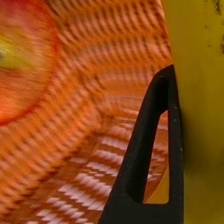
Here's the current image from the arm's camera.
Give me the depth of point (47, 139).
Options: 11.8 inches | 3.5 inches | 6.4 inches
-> 11.8 inches
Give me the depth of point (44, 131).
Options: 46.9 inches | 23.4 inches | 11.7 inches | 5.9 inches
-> 11.7 inches
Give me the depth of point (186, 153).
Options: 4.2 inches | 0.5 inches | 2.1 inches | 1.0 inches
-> 4.2 inches
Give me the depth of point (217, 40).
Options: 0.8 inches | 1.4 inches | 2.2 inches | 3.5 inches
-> 3.5 inches
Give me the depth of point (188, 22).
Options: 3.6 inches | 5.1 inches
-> 3.6 inches
